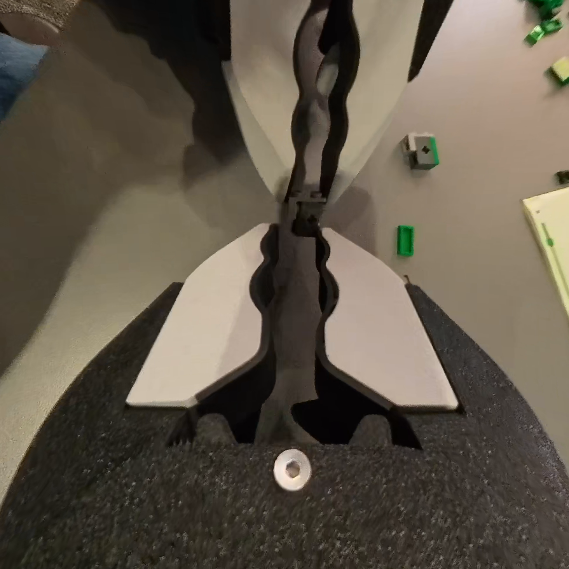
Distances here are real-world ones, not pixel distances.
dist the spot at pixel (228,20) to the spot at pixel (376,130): 6.3 cm
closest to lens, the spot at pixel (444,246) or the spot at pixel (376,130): the spot at pixel (376,130)
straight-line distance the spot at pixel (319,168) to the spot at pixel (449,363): 11.9 cm
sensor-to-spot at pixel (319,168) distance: 15.8 cm
